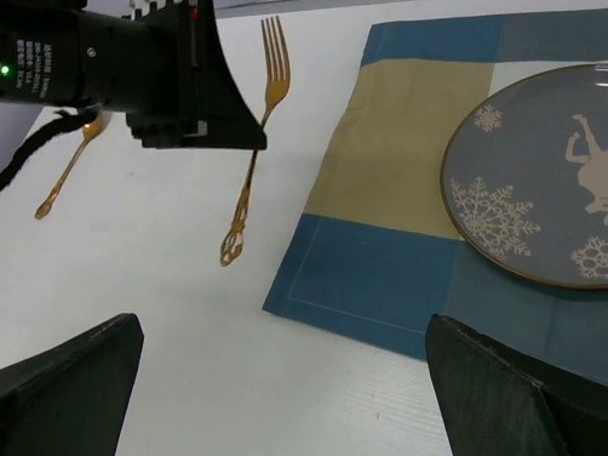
Which direction, right or left, would a robot push the reindeer coaster at pixel (557, 167) to get it to the placemat at pixel (377, 261)? Return JSON. -> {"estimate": "left"}
Measured from the reindeer coaster at pixel (557, 167), is the placemat at pixel (377, 261) up or down in the camera frame? Return JSON. -> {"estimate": "down"}
Does a forward move of 40 centimetres leave the gripper's fingertips short of the reindeer coaster at pixel (557, 167)? Return JSON. -> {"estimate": false}
